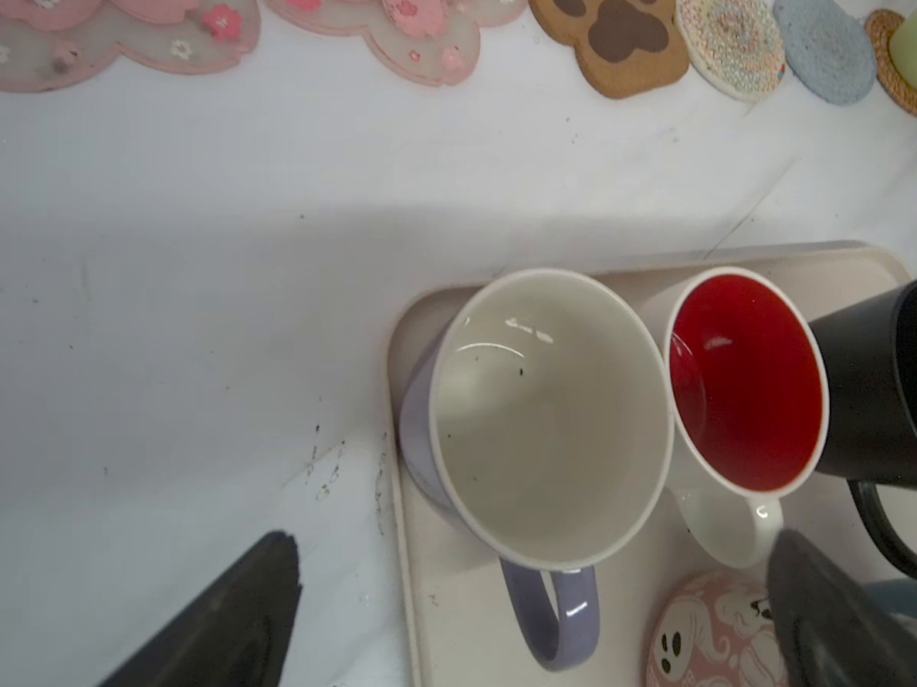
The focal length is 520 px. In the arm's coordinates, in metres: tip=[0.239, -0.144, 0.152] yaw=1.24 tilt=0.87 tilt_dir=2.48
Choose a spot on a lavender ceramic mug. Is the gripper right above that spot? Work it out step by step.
Lavender ceramic mug: pixel (546, 421)
Going straight down, the gripper lands at: (406, 512)
Offset right in the picture ~ 0.065 m
Offset up in the picture ~ 0.036 m
Picture right, in the arm's axes = (cos(yaw), sin(yaw)) = (cos(1.24), sin(1.24)) = (0.325, 0.946)
Picture up, in the arm's axes = (-sin(yaw), cos(yaw)) = (-0.946, 0.325)
Move = offset right * picture right + offset up * picture up = 0.065 * (0.325, 0.946) + 0.036 * (-0.946, 0.325) = (-0.013, 0.073) m
New position = tip + move = (0.239, -0.144) + (-0.013, 0.073) = (0.226, -0.071) m
Length of the move = sqrt((-0.013)**2 + 0.073**2) = 0.074 m
Lined up (within 0.02 m)? 0.074 >= 0.02, so no
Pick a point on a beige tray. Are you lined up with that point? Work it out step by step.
Beige tray: pixel (441, 661)
Going straight down, the gripper lands at: (406, 512)
Offset right in the picture ~ 0.019 m
Offset up in the picture ~ -0.053 m
Picture right, in the arm's axes = (cos(yaw), sin(yaw)) = (cos(1.24), sin(1.24)) = (0.325, 0.946)
Picture up, in the arm's axes = (-sin(yaw), cos(yaw)) = (-0.946, 0.325)
Move = offset right * picture right + offset up * picture up = 0.019 * (0.325, 0.946) + (-0.053) * (-0.946, 0.325) = (0.056, 0.001) m
New position = tip + move = (0.239, -0.144) + (0.056, 0.001) = (0.295, -0.143) m
Length of the move = sqrt(0.056**2 + 0.001**2) = 0.056 m
Lined up (within 0.02 m)? 0.056 >= 0.02, so no
